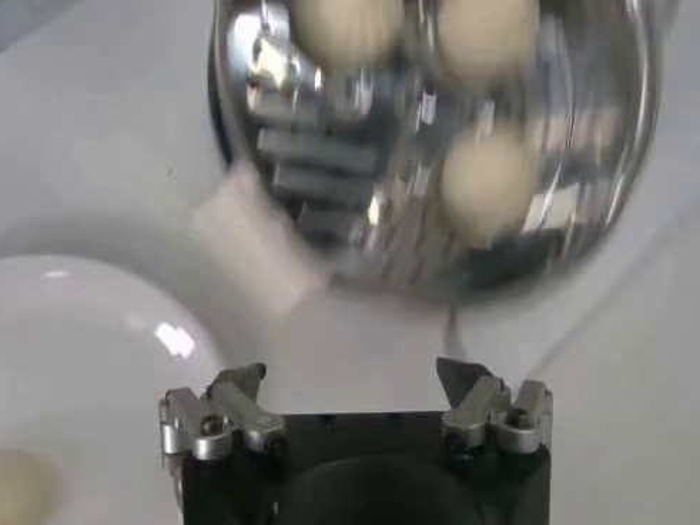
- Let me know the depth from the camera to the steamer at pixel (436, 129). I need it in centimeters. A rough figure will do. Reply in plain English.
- The distance between the lens and the steamer at pixel (436, 129) is 35 centimeters.
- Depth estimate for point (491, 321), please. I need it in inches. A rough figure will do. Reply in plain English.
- Along the camera's viewing axis, point (491, 321) is 22 inches out.
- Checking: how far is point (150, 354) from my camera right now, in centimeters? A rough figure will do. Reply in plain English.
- The estimated depth of point (150, 354) from the camera is 43 centimeters.
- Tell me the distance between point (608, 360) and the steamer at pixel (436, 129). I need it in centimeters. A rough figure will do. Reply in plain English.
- Measured point to point, point (608, 360) and the steamer at pixel (436, 129) are 44 centimeters apart.
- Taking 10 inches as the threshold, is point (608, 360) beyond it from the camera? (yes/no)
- yes
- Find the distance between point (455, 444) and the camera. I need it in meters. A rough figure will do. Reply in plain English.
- The depth of point (455, 444) is 0.15 meters.
